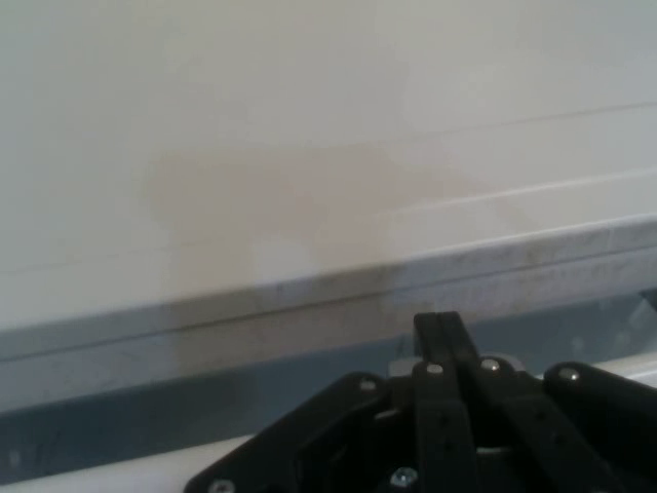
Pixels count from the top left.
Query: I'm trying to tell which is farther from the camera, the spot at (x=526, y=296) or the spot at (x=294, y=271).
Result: the spot at (x=526, y=296)
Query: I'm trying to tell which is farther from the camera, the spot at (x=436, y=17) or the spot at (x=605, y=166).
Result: the spot at (x=436, y=17)
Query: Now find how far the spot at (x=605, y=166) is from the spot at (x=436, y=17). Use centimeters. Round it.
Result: 10 cm
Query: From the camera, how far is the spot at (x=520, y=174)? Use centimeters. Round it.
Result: 22 cm
